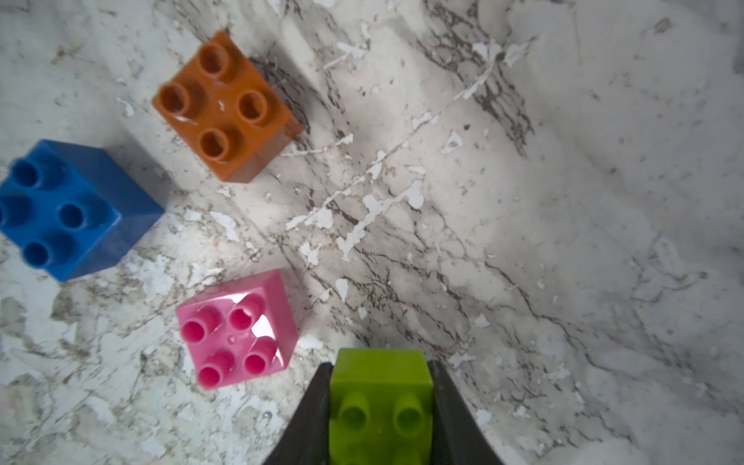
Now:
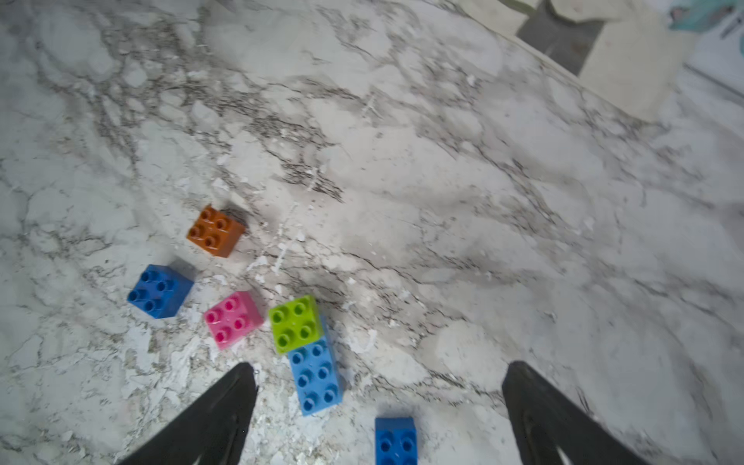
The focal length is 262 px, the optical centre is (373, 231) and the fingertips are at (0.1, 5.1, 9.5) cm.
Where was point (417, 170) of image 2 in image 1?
[694, 148]
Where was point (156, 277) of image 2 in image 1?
[59, 183]
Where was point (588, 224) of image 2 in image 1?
out of view
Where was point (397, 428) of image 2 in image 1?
out of view
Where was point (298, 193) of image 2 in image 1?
[441, 94]
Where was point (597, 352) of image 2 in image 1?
out of view
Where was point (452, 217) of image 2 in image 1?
[703, 271]
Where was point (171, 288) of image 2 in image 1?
[99, 225]
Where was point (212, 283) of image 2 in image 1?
[206, 226]
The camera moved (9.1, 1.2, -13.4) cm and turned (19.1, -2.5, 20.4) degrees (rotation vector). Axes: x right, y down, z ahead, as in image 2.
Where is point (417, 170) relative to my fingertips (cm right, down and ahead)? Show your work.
Match in image 1: (694, 148)
Lens distortion: small
Corrected for the turn = (694, 148) rotated by (-19.1, 2.5, -20.4) degrees = (653, 134)
Disparity in x = 653 − 417 = 236 px
Pixels from centre = 653 − 373 = 280 px
Depth = (focal length × move right − pixels from centre × move ahead) / disparity = (262 × 9.1 − 280 × (-13.4)) / 236 = (2384.2 − (-3752)) / 236 = 6136.2 / 236 = 26.0 cm
Right of the camera ≈ 4.3 cm
Down from the camera ≈ -5.7 cm
From the fingertips = (right, down, depth) − fingertips = (4.3, -5.7, 26.0) − (0.1, 5.1, 9.5) = (4.2, -10.8, 16.5) cm
Would the fingertips close on that exact spot? no
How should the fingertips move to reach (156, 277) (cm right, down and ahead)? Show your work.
Match in image 1: (59, 183)
Lens distortion: small
Corrected for the turn = (59, 183) rotated by (-19.1, 2.5, -20.4) degrees = (85, 382)
Disparity in y = 382 − 277 = 105 px
Pixels from centre = 382 − 231 = 151 px
Depth = (focal length × move down − pixels from centre × move ahead) / disparity = (262 × 1.2 − 151 × (-13.4)) / 105 = (314.4 − (-2023.4)) / 105 = 2337.8 / 105 = 22.3 cm
Right of the camera ≈ -18.7 cm
Down from the camera ≈ 3.7 cm
From the fingertips = (right, down, depth) − fingertips = (-18.7, 3.7, 22.3) − (0.1, 5.1, 9.5) = (-18.8, -1.4, 12.8) cm
Would the fingertips close on that exact spot? no
